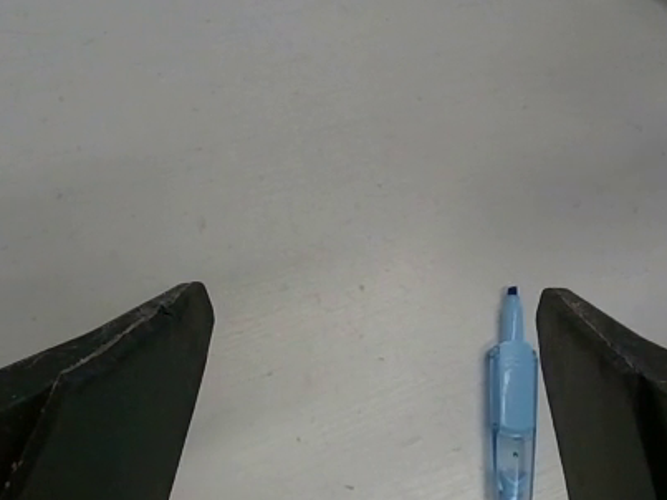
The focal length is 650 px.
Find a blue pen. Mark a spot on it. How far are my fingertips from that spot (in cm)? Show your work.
Where the fingertips would meet: at (371, 301), depth ≈ 14.9 cm
Blue pen: at (512, 361), depth ≈ 34.1 cm
Ahead = object depth − fingertip depth = 34.1 − 14.9 = 19.2 cm
Right of the fingertips ≈ 6.7 cm
Down from the fingertips ≈ 5.3 cm
Distance = √(ahead² + right² + down²) = √(19.2² + 6.7² + 5.3²) = 21.0 cm
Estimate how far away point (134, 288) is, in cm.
31.8
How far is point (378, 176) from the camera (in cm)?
36.7
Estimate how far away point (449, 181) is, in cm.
37.6
